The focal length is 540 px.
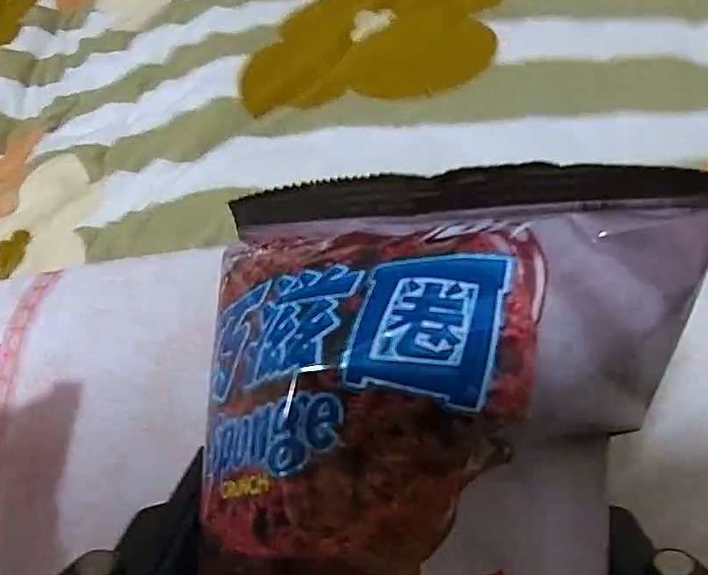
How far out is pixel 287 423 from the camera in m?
0.085

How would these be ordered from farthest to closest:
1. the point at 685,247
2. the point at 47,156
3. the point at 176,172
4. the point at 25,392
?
the point at 47,156 > the point at 176,172 > the point at 25,392 > the point at 685,247

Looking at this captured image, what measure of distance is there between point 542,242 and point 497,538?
0.049 m

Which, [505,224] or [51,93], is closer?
[505,224]

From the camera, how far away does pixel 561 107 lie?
0.397 meters

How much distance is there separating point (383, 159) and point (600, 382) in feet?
1.178

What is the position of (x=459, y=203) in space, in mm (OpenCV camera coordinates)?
(19, -15, 94)

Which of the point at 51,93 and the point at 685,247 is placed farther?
the point at 51,93

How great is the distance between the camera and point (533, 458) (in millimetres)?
82

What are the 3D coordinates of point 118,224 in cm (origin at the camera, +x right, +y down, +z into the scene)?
(-22.1, -6.1, 46.5)

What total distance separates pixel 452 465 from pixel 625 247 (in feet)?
0.148

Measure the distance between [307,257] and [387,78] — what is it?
0.404 m

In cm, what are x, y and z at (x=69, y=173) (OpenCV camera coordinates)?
(-32.8, -13.4, 54.6)

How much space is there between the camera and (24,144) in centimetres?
62.7

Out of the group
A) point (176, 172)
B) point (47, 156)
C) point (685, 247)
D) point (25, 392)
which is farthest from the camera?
point (47, 156)

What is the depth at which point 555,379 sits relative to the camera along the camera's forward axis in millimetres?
81

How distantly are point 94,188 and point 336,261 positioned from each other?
1.676 ft

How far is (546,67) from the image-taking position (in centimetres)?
41.9

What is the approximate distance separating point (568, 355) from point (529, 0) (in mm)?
500

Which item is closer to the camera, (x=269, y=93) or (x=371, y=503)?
(x=371, y=503)

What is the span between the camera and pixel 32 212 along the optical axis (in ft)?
1.724

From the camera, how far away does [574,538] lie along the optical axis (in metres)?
0.076

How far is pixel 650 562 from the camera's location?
73mm
